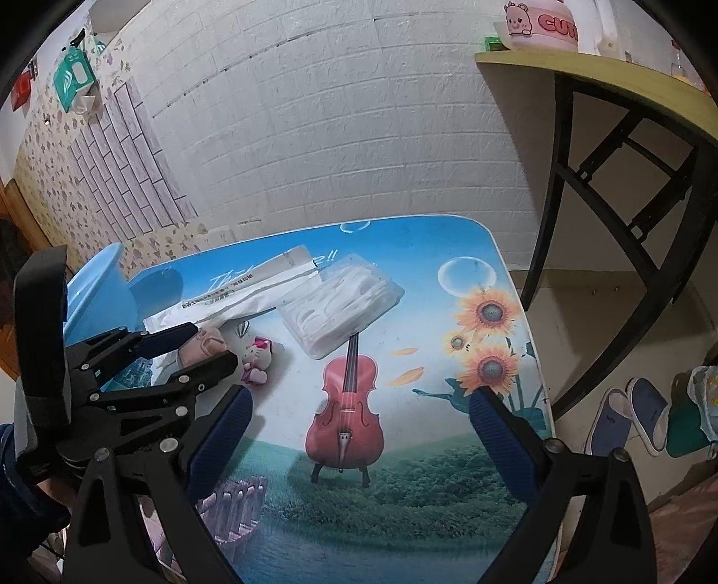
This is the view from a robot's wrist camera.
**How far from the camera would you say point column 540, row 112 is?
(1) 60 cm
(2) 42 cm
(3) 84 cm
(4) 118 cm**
2

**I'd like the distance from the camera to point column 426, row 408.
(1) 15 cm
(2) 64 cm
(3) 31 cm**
1

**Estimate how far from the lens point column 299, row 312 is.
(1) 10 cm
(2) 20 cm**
2

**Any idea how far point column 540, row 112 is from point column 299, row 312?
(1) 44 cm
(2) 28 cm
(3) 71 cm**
3

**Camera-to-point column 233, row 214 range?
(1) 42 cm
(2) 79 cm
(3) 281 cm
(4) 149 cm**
2

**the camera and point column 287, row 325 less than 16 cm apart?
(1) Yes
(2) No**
2

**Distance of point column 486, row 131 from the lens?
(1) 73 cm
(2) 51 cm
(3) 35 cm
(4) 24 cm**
2

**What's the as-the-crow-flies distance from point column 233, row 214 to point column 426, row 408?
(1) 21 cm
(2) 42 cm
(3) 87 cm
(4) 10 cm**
3

